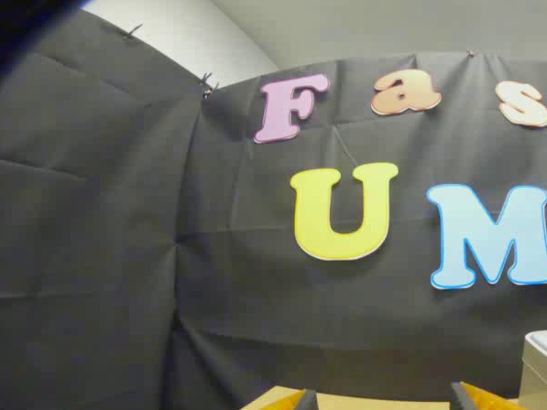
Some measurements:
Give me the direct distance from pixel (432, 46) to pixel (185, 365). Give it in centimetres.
240.6
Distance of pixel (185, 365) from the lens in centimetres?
99.9
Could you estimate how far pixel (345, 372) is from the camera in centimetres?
74.7
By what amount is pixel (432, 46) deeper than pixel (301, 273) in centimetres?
57.4
